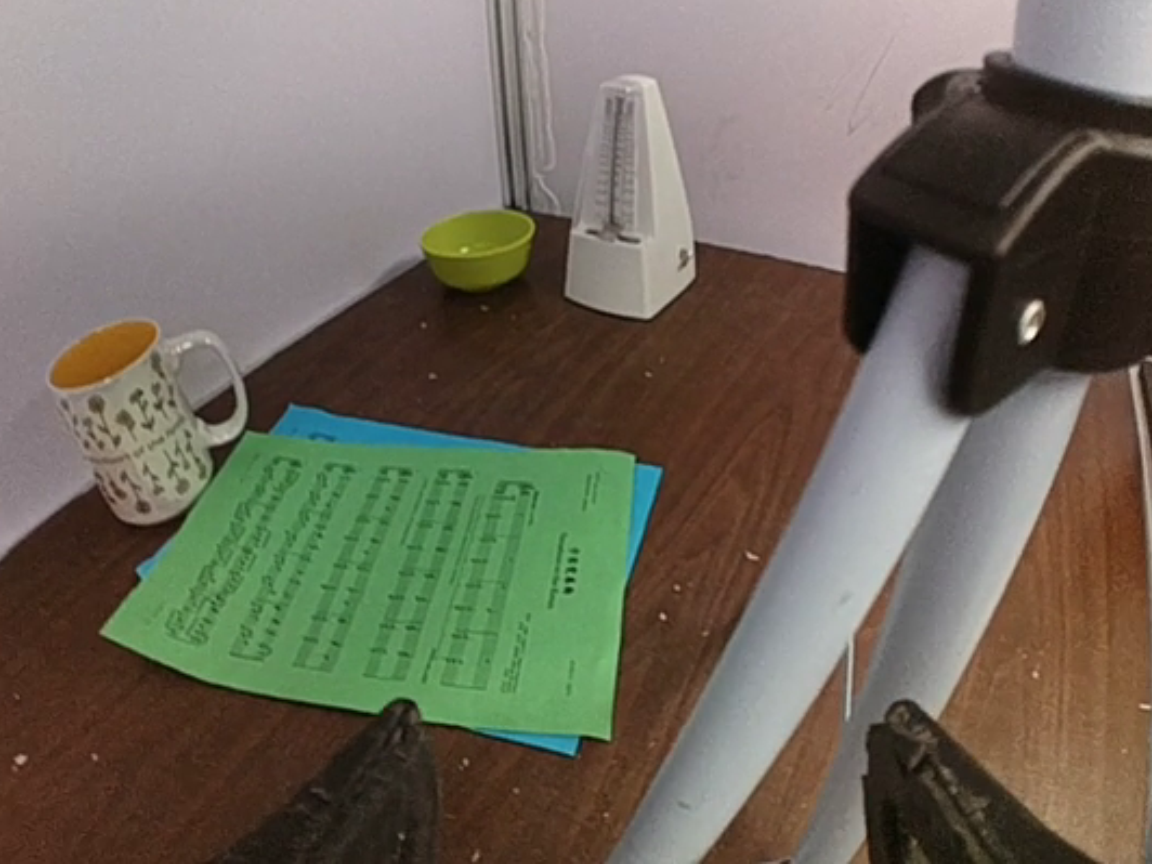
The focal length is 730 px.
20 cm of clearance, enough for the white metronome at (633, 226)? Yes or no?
Yes.

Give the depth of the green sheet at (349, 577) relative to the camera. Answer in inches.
~15 in.

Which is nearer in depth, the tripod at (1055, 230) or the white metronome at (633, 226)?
The tripod.

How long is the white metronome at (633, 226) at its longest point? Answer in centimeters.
~20 cm.

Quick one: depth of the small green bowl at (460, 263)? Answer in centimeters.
~64 cm.

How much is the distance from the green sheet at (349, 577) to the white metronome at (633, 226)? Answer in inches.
~15 in.

